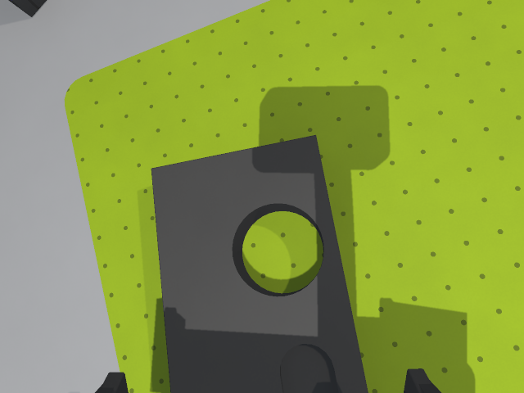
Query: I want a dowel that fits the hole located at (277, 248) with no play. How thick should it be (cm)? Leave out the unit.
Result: 4
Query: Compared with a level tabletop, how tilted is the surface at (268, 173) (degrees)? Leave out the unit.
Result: 0
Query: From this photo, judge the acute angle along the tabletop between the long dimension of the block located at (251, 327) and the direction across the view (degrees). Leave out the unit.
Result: 81
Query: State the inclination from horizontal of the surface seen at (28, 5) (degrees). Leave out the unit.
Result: 90
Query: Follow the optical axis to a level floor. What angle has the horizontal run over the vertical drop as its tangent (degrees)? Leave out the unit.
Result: 15
